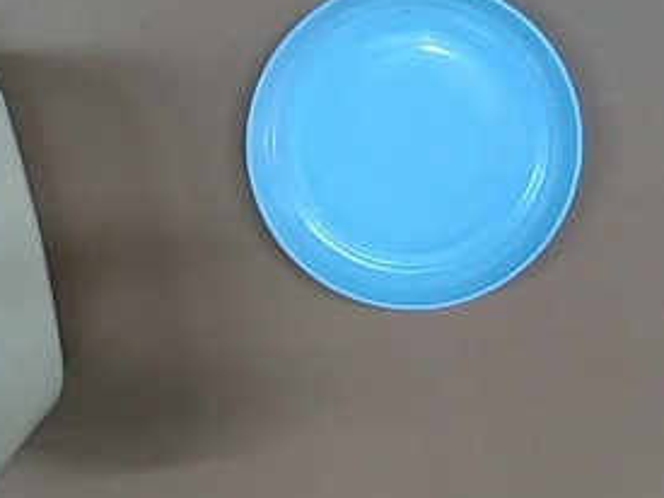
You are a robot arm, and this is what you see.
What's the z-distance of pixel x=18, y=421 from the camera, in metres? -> About 0.530 metres.
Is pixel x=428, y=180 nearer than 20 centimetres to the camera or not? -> No.
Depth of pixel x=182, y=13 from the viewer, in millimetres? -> About 565 millimetres.
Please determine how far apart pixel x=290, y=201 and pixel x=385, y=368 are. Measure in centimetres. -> About 12.8 centimetres.
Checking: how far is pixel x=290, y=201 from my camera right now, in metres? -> About 0.577 metres.
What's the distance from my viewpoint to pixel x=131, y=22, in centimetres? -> About 56.8 centimetres.
